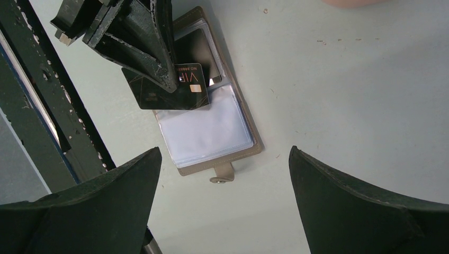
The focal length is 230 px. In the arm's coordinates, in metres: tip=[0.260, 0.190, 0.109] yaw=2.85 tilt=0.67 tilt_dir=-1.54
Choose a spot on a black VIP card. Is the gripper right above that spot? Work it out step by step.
Black VIP card: pixel (187, 99)
Going straight down, the gripper lands at: (245, 121)
Offset right in the image ≈ -0.059 m
Offset up in the image ≈ 0.022 m
Image right, in the arm's axes = (cos(yaw), sin(yaw)) = (cos(2.85), sin(2.85)) = (-0.958, 0.287)
Image up, in the arm's axes = (-sin(yaw), cos(yaw)) = (-0.287, -0.958)
Move = offset right × image right + offset up × image up = -0.059 × (-0.958, 0.287) + 0.022 × (-0.287, -0.958) = (0.050, -0.038) m
Goal = tip + move = (0.260, 0.190) + (0.050, -0.038) = (0.310, 0.152) m
Distance to move = √(0.050² + (-0.038)²) = 0.063 m
Lined up (within 0.02 m)? 0.063 ≥ 0.02, so no
